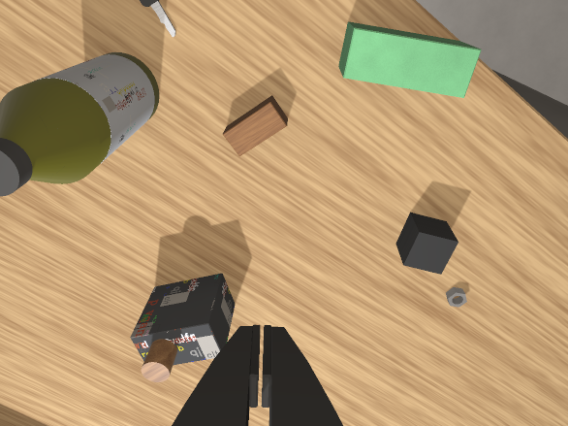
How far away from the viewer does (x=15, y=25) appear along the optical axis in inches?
14.96

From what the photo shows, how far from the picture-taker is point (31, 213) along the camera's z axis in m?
0.472

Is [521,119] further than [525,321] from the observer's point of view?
No

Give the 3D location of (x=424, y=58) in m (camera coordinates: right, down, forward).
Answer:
(0.107, -0.118, 0.329)

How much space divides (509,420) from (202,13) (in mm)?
637

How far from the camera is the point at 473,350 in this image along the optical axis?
0.542 meters

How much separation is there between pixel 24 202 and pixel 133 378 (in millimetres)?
281

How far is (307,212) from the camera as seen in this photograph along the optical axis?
0.458m

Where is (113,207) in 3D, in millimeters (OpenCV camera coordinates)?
(-184, -6, 465)

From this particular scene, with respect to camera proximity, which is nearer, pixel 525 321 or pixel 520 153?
pixel 520 153

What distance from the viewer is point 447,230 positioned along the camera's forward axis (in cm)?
43.7

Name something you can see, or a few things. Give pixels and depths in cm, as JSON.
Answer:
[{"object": "cube", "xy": [426, 243], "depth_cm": 42.3}, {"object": "box", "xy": [187, 318], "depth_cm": 44.2}, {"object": "bottle", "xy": [64, 123], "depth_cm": 26.4}, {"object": "key", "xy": [152, 0], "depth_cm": 36.3}, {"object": "nut", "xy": [457, 300], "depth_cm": 50.0}, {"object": "cylinder", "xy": [159, 360], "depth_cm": 41.6}]

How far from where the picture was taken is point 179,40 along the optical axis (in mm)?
381

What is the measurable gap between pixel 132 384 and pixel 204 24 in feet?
1.577

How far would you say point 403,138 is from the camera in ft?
1.363

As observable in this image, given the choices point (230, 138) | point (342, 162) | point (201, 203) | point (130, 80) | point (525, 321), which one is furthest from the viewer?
point (525, 321)

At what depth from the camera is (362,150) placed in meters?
0.423

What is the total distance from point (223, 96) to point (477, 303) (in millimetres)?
368
